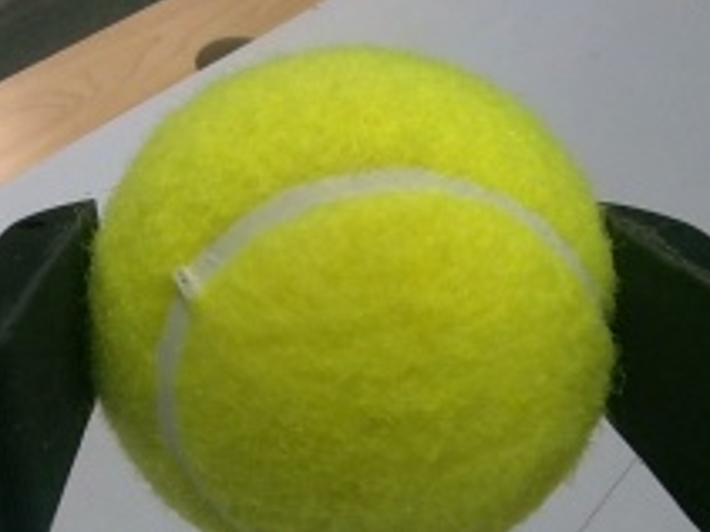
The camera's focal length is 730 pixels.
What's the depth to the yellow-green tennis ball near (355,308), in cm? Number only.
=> 8.0
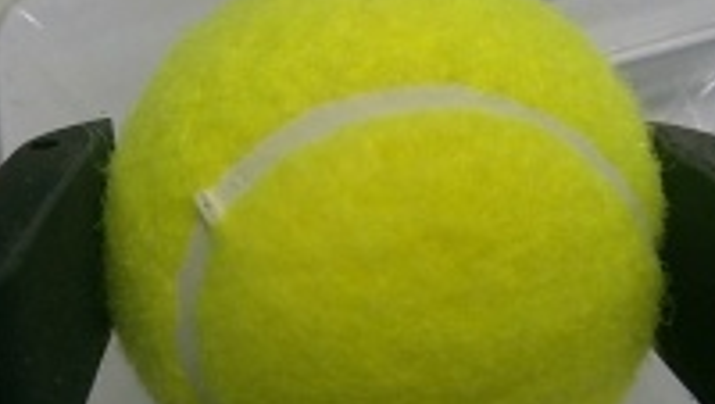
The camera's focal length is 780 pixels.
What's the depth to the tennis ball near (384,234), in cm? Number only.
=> 7.9
